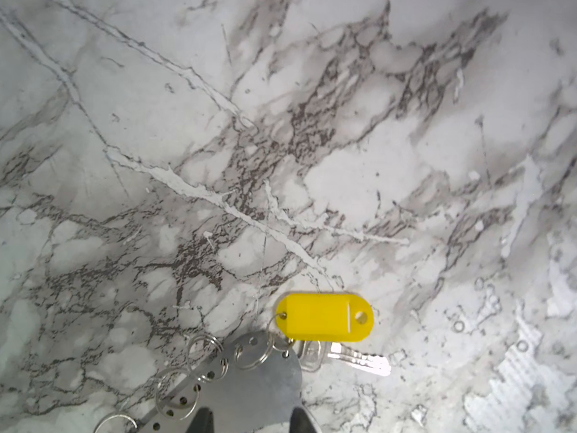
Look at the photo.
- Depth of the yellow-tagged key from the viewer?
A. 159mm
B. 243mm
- A
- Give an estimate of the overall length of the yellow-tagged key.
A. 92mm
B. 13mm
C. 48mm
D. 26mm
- C
